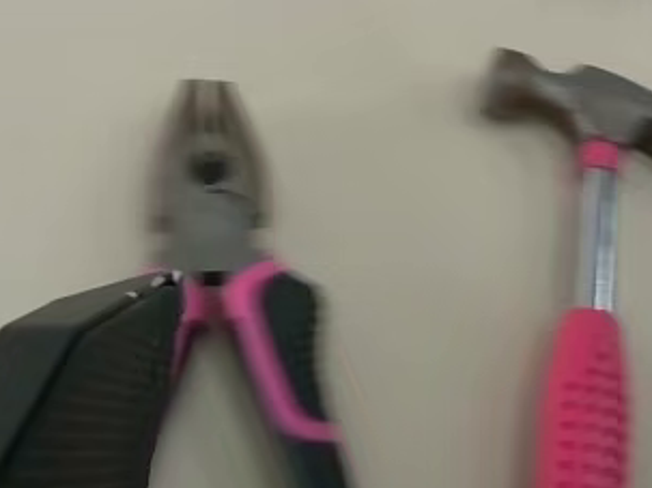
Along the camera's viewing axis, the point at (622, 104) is 9 in out.
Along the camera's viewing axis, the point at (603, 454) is 7 in out.
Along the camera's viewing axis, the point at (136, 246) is 8 in out.
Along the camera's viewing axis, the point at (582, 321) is 8 in out.
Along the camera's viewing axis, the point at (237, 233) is 8 in out.
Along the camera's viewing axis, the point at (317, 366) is 7 in out.
